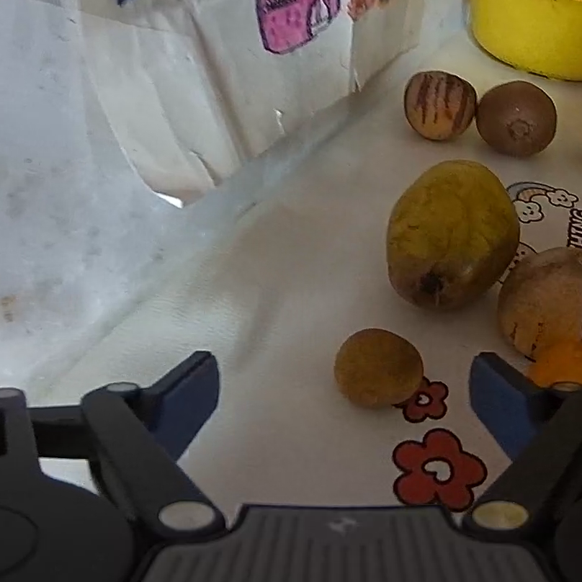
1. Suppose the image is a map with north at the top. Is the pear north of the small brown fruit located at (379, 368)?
yes
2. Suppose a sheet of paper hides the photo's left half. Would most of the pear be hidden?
no
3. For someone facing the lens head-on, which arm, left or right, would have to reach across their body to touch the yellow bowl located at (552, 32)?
right
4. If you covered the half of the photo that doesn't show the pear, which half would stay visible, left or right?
right
